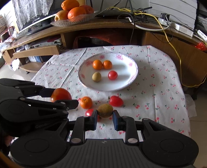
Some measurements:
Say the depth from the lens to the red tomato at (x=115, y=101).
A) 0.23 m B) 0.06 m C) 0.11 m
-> A) 0.23 m
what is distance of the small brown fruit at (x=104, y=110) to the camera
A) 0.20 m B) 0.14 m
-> B) 0.14 m
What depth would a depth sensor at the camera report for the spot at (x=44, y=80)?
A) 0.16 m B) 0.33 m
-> B) 0.33 m
